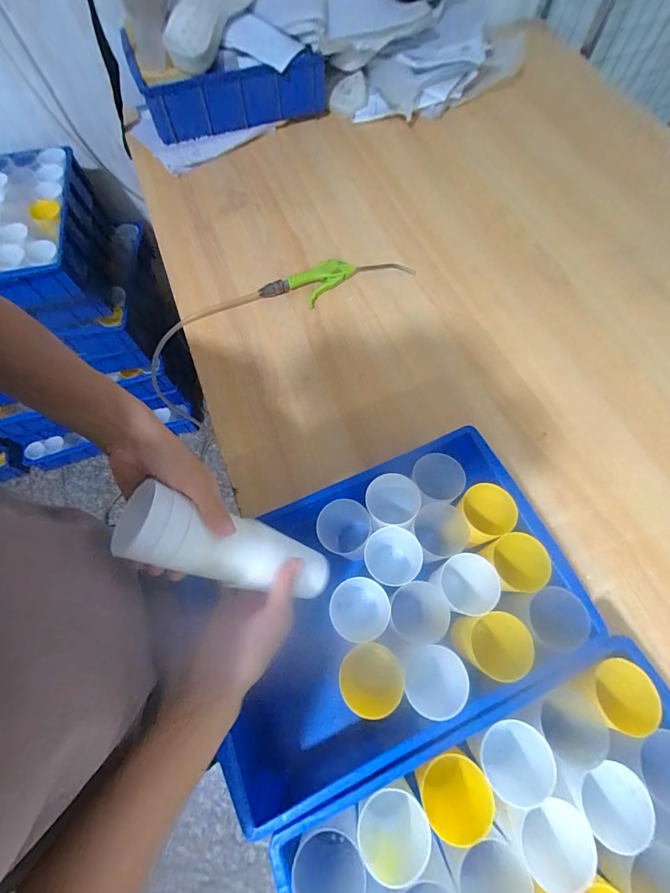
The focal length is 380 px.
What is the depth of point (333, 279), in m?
0.707
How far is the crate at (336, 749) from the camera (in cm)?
44.6
